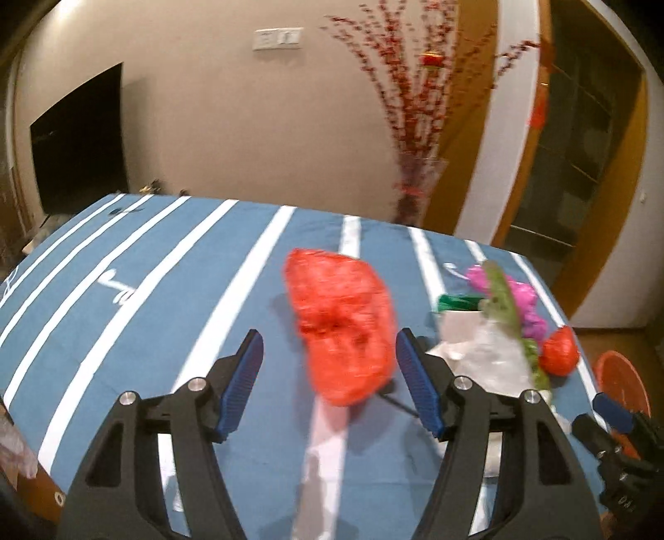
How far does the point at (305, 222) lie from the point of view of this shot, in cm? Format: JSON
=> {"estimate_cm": 46}
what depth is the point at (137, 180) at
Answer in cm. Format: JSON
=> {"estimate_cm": 93}
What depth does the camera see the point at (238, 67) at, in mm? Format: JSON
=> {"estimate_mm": 643}
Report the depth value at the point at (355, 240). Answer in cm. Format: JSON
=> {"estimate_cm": 43}
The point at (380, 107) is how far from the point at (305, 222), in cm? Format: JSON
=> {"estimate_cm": 56}
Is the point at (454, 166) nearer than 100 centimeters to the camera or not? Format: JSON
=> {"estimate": true}
